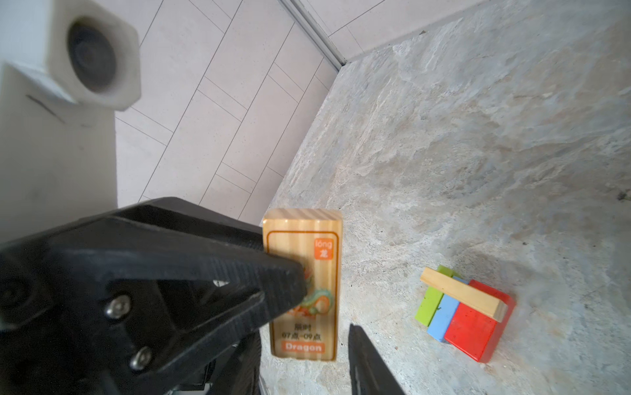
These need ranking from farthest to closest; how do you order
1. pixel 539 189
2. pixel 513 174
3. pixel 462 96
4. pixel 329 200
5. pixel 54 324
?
pixel 329 200, pixel 462 96, pixel 513 174, pixel 539 189, pixel 54 324

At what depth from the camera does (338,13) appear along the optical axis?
0.57 meters

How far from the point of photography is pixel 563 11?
0.889ft

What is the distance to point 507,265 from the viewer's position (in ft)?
0.71

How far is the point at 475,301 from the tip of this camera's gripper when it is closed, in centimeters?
16.5

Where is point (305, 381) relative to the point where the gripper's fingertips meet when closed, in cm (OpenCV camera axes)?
(0.3, 19.0, 24.4)

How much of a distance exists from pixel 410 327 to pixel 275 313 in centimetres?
24.3

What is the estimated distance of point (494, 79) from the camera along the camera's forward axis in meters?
0.30

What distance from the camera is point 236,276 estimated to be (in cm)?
7.6

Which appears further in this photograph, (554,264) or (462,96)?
(462,96)

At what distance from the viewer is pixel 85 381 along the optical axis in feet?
0.24

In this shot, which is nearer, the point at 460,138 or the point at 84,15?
the point at 84,15

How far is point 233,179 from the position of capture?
0.68m

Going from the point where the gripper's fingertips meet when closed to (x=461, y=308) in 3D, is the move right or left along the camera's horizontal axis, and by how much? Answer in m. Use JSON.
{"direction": "right", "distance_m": 0.150}

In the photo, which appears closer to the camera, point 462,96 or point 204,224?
point 204,224

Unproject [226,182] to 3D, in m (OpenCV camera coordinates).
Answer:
(-0.237, -0.085, 0.672)

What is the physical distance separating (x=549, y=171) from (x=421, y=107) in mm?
208

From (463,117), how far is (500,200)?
5.28 inches

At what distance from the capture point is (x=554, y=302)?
187 mm

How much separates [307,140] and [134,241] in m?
0.62

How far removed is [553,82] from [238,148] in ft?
2.08

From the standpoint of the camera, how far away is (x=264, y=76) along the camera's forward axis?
0.64 metres

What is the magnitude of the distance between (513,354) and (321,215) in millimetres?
236

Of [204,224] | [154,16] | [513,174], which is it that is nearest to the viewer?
[204,224]

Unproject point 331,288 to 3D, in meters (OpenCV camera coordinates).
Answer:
(0.010, 0.027, 0.084)

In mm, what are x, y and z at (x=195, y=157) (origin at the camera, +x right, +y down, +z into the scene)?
(-304, -145, 619)

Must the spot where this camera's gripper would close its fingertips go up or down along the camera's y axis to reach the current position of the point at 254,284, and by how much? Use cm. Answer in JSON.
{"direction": "up", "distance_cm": 2.7}
